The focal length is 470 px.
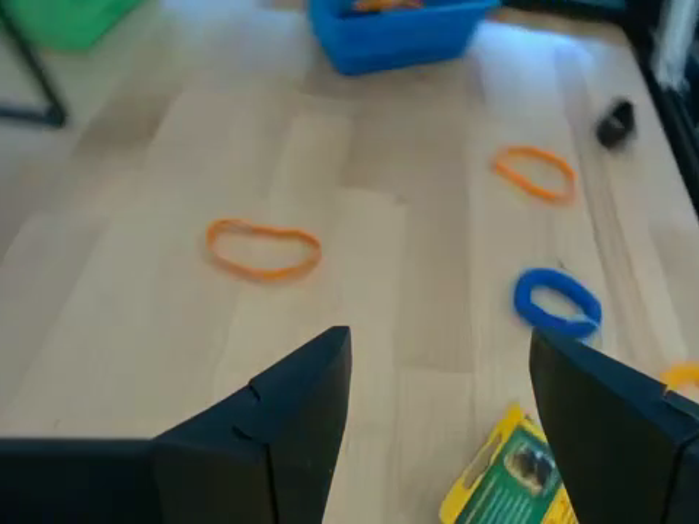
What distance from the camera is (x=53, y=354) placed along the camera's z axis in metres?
0.26

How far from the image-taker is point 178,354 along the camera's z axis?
26.6 centimetres

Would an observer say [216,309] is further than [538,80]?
No

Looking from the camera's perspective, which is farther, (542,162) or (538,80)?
(538,80)

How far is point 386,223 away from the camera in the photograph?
0.33 m

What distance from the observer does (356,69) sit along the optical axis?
0.41 metres

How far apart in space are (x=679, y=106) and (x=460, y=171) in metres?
0.26

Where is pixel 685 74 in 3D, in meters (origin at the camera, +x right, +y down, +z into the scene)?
(0.409, -0.229, 0.533)

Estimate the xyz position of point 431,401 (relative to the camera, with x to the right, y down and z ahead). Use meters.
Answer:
(0.046, 0.077, 0.255)

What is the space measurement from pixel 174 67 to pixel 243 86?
0.203 ft

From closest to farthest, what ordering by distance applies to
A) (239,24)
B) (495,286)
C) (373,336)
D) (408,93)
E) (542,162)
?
(373,336) → (495,286) → (542,162) → (408,93) → (239,24)

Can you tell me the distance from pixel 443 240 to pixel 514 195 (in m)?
0.08

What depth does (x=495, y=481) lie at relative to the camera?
0.729ft

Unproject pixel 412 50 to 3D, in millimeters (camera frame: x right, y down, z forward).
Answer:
(57, -187, 413)

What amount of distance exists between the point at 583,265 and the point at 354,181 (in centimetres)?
17.3

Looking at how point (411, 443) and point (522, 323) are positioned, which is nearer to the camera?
point (411, 443)

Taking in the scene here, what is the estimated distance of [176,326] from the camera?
27.5cm

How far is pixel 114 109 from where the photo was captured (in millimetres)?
375

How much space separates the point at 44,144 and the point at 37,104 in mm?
48

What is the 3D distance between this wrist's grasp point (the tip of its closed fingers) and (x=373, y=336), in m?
0.17

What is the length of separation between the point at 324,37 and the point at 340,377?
0.39m

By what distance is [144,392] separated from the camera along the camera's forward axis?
0.25 meters

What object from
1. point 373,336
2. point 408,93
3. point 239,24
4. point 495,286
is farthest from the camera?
point 239,24

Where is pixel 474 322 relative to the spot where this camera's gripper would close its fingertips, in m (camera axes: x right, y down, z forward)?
(0.056, 0.017, 0.177)

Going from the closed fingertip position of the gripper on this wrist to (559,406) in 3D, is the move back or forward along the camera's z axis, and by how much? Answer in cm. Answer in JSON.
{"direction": "back", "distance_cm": 2.2}

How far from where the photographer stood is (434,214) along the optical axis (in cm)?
33.2

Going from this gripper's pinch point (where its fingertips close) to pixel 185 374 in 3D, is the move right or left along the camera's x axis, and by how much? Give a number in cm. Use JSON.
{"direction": "left", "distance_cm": 10.7}
